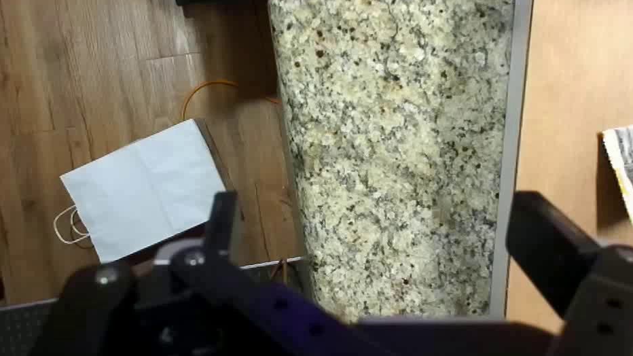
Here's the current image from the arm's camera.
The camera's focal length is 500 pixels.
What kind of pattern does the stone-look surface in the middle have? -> It has a mottled, granite-like pattern of cream and grey with dark specks.
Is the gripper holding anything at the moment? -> No, nothing
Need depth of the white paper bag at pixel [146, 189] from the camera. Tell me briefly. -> Estimated at 118.2 centimetres.
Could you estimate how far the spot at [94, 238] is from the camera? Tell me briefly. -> 117.5 centimetres, roughly.
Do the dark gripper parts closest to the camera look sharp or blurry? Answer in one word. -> Blurry
